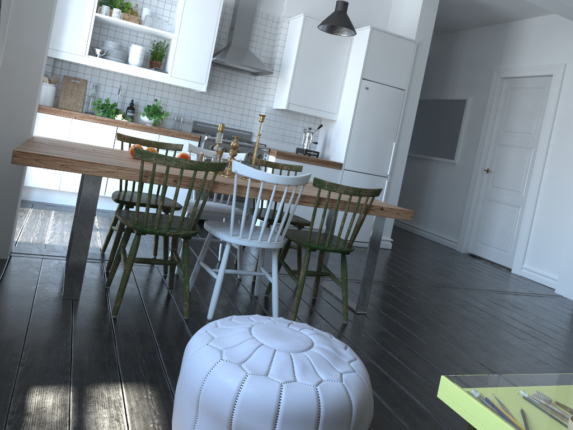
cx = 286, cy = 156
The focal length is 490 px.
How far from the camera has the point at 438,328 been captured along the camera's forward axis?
3.16m

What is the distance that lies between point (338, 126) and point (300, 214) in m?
1.10

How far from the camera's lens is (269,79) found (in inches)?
223

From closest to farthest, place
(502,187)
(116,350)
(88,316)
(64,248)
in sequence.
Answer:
1. (116,350)
2. (88,316)
3. (64,248)
4. (502,187)

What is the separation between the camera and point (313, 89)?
17.8 ft

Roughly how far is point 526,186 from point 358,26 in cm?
277

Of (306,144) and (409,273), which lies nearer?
(409,273)

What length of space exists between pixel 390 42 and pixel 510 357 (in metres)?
3.46

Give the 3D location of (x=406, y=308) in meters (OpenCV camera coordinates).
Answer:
(0.85, 1.07, 3.47)

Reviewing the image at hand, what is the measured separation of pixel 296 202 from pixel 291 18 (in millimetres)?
3380

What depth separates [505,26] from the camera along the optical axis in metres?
6.52

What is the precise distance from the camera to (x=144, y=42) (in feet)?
17.0

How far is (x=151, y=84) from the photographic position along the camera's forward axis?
5251mm

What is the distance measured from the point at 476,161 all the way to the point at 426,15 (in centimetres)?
214

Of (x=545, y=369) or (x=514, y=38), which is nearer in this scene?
(x=545, y=369)

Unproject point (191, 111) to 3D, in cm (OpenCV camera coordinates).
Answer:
(-105, -49, 544)

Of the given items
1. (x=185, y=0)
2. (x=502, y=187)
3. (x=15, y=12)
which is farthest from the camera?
(x=502, y=187)

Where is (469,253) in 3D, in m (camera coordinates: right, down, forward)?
(2.50, 1.33, 6.72)

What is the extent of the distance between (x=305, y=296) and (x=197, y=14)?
3.09 meters

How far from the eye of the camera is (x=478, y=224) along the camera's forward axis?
644 cm

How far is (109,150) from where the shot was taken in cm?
311

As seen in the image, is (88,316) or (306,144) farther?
(306,144)

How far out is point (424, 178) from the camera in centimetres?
747
